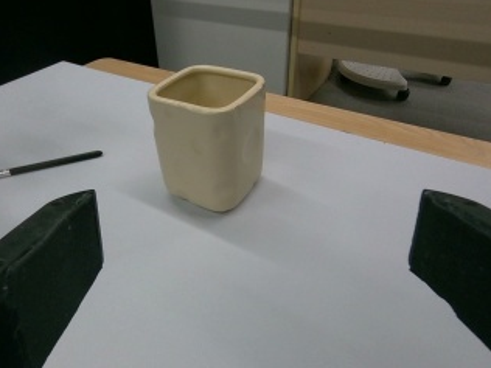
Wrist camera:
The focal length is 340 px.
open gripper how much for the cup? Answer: Best guess: 9.4 centimetres.
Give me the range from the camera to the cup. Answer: The cup sits about 25.2 centimetres away.
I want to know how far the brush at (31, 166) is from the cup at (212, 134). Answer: It's about 24.4 centimetres.
